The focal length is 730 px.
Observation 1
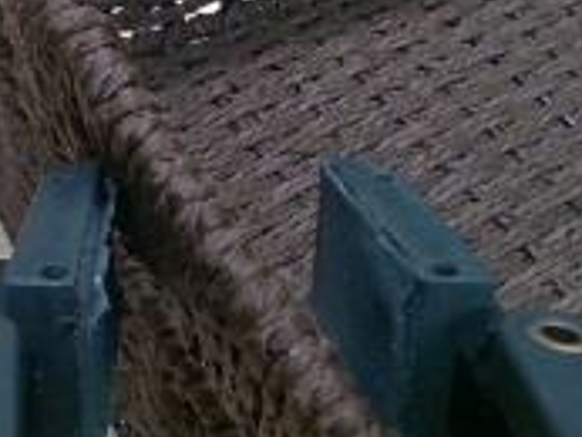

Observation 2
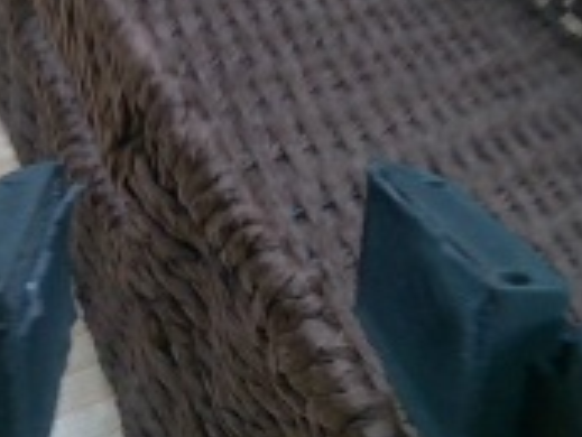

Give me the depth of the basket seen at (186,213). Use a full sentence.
The distance from the camera to the basket seen at (186,213) is 9.2 centimetres.

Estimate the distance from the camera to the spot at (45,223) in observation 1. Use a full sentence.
Judging by eye, the spot at (45,223) in observation 1 is 8.2 centimetres from the camera.

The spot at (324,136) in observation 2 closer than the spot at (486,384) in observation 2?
no

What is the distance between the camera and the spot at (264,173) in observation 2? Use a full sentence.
The spot at (264,173) in observation 2 appears at a camera distance of 23.7 centimetres.

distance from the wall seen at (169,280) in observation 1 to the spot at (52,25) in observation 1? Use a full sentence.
The spot at (52,25) in observation 1 lies at a distance from the wall seen at (169,280) in observation 1 of about 3.9 centimetres.

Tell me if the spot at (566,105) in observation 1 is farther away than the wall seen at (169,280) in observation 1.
yes

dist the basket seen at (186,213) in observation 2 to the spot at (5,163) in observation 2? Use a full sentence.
The real-world distance between the basket seen at (186,213) in observation 2 and the spot at (5,163) in observation 2 is approximately 17.0 centimetres.

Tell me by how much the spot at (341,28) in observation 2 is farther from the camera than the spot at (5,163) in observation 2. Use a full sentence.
The extra depth of the spot at (341,28) in observation 2 over the spot at (5,163) in observation 2 is 5.1 centimetres.

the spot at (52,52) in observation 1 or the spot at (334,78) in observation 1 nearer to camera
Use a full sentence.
Weighing the spot at (52,52) in observation 1 against the spot at (334,78) in observation 1 for camera distance, the nearer is the spot at (52,52) in observation 1.

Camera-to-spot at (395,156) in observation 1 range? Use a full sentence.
The spot at (395,156) in observation 1 is at a depth of 24.2 centimetres.

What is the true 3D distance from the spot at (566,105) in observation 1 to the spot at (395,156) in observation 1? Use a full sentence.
The 3D distance between the spot at (566,105) in observation 1 and the spot at (395,156) in observation 1 comes to 7.2 centimetres.

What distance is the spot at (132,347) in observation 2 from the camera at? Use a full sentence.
The distance from the camera to the spot at (132,347) in observation 2 is 16.4 centimetres.

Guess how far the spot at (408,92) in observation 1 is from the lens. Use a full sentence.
In camera coordinates, the spot at (408,92) in observation 1 has a depth of 25.9 centimetres.

